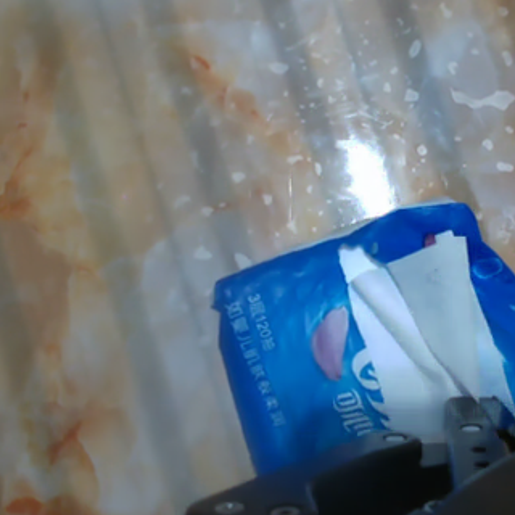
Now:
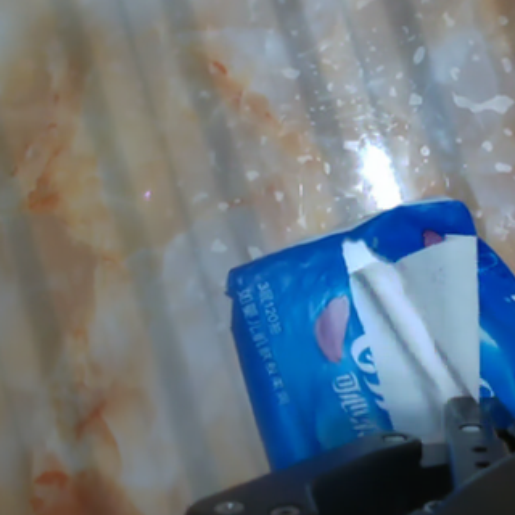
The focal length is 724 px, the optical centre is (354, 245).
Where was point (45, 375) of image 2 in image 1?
[16, 395]
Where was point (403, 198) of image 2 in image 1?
[399, 200]
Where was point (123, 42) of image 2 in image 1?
[97, 36]
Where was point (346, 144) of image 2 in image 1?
[338, 143]
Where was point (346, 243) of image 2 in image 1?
[343, 250]
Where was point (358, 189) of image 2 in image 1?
[350, 191]
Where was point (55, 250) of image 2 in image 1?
[25, 259]
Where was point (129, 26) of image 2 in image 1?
[104, 18]
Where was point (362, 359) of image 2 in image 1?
[364, 375]
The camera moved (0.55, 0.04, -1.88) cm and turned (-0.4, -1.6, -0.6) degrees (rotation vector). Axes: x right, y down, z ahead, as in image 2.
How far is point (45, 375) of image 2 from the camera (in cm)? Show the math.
Same point in image 1: (16, 395)
Lens distortion: small
With the camera's turn undone = (16, 395) rotated by (0.4, 1.6, 0.6) degrees = (39, 385)
Shift in y = 385 - 375 = 10 px
Pixels from centre = 385 - 245 = 140 px
Depth = (focal length * move down - pixels from centre * move ahead) / shift = (724 * 0.04 - 140 * (-1.88)) / 10 = (28.96 - (-263.2)) / 10 = 292.16 / 10 = 29.2 cm
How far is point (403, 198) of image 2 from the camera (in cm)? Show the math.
Same point in image 1: (399, 200)
Lens distortion: small
With the camera's turn undone = (399, 200) rotated by (0.4, 1.6, 0.6) degrees = (420, 195)
Shift in x = 420 - 403 = 17 px
Pixels from centre = 420 - 354 = 66 px
Depth = (focal length * move right - pixels from centre * move ahead) / shift = (724 * 0.55 - 66 * (-1.88)) / 17 = (398.2 - (-124.08)) / 17 = 522.28 / 17 = 30.7 cm
